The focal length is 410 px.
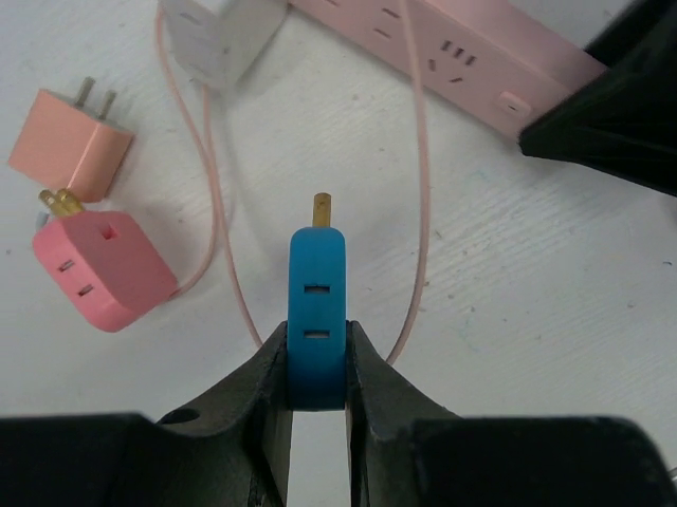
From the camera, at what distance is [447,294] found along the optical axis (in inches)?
9.46

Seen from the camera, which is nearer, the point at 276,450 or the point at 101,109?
the point at 276,450

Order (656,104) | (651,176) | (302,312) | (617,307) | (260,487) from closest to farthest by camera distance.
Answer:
(260,487) < (302,312) < (656,104) < (651,176) < (617,307)

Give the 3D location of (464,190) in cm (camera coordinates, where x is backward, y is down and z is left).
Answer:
(-23.0, -3.7, -6.7)

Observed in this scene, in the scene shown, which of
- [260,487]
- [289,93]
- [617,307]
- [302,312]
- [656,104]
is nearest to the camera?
[260,487]

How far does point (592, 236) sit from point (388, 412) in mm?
216

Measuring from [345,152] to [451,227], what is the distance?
0.239 feet

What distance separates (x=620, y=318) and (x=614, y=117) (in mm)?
136

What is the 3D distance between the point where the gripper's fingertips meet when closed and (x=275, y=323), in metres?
0.101

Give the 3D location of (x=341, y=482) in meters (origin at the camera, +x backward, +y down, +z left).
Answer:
(-0.261, 0.144, 0.003)

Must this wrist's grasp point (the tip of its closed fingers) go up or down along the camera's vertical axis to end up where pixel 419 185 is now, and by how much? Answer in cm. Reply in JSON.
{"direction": "up", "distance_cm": 6.4}

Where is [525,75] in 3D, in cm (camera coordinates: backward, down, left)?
(-17.8, -7.9, -7.8)

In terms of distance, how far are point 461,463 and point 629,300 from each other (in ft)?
0.866

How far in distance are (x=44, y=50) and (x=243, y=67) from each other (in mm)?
111

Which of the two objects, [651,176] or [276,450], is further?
[651,176]

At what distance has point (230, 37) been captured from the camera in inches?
6.99

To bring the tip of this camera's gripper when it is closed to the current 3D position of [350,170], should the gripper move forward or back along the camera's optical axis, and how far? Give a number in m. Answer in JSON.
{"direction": "forward", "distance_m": 0.080}

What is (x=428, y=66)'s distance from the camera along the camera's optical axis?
199 mm

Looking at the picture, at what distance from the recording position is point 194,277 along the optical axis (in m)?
0.238

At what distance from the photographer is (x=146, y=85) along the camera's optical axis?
22.0 cm

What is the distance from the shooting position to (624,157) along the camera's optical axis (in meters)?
0.177

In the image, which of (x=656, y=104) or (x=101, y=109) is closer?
(x=656, y=104)

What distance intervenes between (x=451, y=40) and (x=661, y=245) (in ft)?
0.565

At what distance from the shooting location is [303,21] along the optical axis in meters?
0.215

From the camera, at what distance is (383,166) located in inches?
8.97

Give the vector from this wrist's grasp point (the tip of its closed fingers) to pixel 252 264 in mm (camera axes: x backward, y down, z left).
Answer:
(-89, -20, 45)

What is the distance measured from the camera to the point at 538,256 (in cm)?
23.7
